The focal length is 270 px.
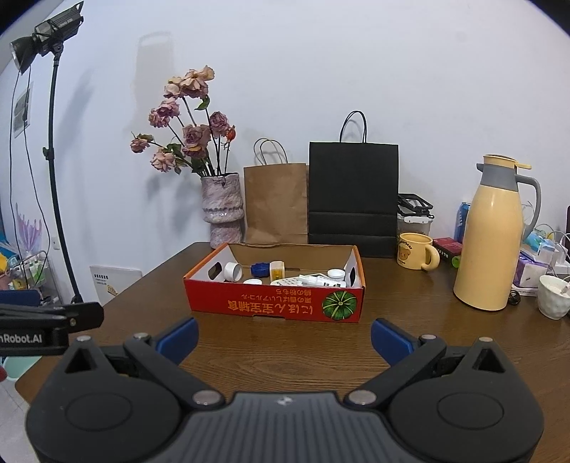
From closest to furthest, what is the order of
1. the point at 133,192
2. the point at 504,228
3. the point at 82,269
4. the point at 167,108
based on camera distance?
the point at 504,228
the point at 167,108
the point at 133,192
the point at 82,269

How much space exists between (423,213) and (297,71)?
581 mm

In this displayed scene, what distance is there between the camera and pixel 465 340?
0.36m

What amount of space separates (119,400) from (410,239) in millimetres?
738

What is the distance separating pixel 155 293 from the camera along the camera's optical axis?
56.2 centimetres

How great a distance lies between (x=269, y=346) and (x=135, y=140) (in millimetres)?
749

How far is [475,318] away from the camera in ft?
1.34

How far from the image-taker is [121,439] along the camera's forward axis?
0.04 m

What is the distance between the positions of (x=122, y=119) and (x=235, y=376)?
1.09 meters

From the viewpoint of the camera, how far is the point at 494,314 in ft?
1.34

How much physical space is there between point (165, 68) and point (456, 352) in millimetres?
1130

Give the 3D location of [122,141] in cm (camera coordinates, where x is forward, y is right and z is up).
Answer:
(87.9, -68.7, 48.4)

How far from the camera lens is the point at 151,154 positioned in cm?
88.1

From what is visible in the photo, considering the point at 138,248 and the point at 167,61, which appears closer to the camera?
the point at 167,61

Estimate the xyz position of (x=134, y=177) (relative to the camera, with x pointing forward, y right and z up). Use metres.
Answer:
(0.928, -0.627, 0.328)

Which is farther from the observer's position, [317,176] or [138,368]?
[317,176]

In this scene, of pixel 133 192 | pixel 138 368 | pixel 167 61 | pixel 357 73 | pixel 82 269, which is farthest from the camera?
pixel 82 269

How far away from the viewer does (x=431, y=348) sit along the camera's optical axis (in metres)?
0.08

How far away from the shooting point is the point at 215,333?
0.42m

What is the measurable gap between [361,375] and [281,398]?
31.4 cm

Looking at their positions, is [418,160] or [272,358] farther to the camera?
[418,160]

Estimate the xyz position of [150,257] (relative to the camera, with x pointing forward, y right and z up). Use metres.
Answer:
(1.048, -0.592, -0.001)

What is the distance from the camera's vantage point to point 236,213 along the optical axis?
80.2cm
